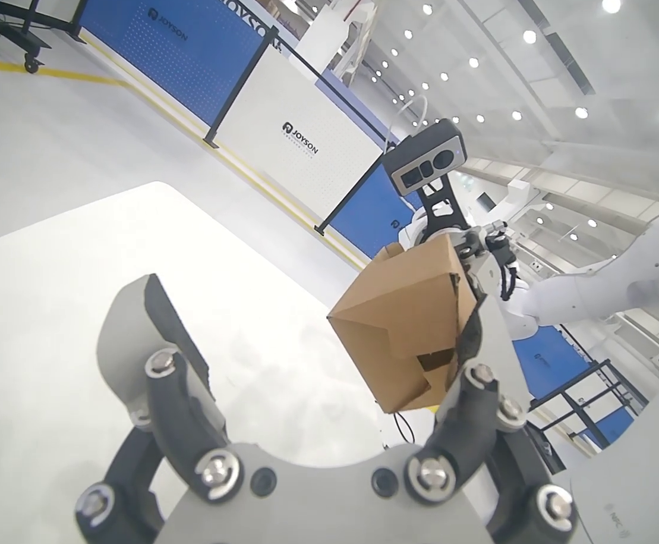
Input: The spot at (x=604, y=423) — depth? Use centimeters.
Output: Close to 285.6 cm.
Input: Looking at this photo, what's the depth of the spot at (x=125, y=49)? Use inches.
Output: About 98.8 in from the camera.
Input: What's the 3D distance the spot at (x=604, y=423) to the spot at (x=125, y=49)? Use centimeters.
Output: ~618.1 cm
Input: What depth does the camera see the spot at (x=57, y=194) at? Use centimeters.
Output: I'd say 113.9 cm.
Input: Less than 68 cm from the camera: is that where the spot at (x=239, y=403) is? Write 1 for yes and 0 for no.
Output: 1
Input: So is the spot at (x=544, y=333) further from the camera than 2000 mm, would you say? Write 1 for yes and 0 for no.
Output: 1
